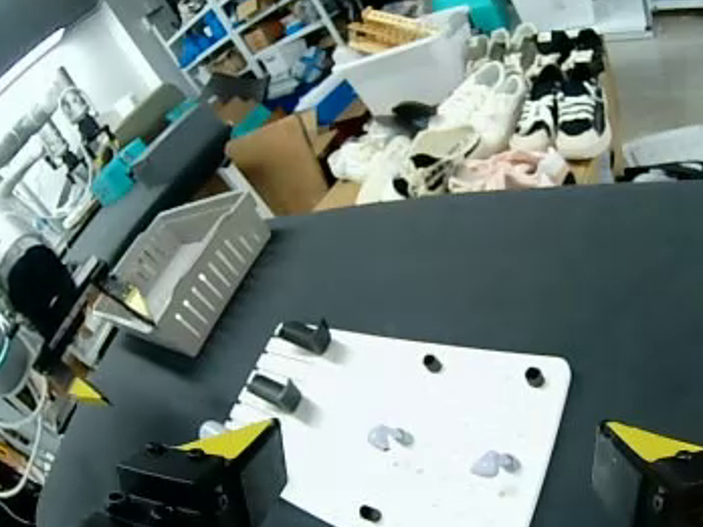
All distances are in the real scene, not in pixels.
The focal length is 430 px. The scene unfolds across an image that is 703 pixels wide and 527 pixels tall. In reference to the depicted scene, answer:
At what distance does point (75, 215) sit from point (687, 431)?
3.692 metres

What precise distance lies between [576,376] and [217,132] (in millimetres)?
1547

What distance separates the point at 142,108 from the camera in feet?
11.092

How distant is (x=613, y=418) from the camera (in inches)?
8.39

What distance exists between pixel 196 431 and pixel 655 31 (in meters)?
3.003

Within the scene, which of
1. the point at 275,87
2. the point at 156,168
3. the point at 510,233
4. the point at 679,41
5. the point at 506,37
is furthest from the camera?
the point at 275,87

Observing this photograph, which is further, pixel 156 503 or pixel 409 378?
pixel 409 378

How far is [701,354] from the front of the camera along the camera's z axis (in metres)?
0.200

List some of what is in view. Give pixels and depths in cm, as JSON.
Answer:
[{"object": "board", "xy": [453, 519], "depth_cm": 22.4}]

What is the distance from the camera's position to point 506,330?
304 millimetres

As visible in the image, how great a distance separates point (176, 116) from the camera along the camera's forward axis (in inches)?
128.82

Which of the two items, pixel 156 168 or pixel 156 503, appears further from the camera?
pixel 156 168

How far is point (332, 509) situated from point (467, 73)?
120.0 centimetres

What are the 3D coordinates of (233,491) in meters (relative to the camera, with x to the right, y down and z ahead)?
(-0.026, 0.046, 0.076)

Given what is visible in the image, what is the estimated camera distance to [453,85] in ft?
3.761

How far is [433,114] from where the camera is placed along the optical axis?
959 mm

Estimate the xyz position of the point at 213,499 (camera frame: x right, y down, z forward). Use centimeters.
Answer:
(-2.8, 4.4, 6.9)

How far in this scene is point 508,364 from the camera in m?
0.276
